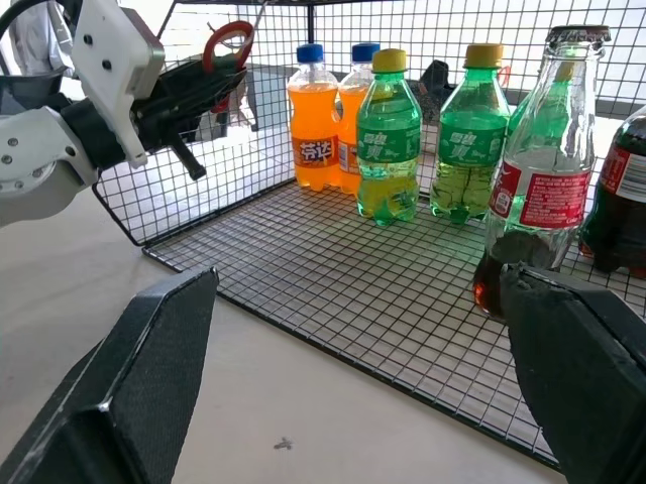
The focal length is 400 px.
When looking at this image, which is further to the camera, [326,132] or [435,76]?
[435,76]

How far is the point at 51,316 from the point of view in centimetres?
29.5

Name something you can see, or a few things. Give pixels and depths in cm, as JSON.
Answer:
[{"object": "dark bottle", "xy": [621, 201], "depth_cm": 28.7}]

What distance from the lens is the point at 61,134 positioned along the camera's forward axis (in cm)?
24.2

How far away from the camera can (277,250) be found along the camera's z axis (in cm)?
36.0

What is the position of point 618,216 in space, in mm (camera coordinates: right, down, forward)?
(222, -19, 292)

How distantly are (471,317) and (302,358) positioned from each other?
0.12 metres

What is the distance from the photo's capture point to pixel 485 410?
21.0 cm

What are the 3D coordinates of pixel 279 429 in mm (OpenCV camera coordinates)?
(-20, 98, 208)

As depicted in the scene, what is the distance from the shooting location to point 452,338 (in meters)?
0.26

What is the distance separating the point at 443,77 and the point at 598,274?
1.285 feet

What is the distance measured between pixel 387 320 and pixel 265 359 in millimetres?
86

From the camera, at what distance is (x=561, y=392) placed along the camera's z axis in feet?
0.24

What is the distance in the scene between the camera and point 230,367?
0.24 metres

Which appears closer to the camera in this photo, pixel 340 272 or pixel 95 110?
pixel 95 110

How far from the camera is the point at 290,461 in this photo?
0.19 meters

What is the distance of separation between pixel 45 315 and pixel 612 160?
0.43m

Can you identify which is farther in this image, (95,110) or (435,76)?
(435,76)
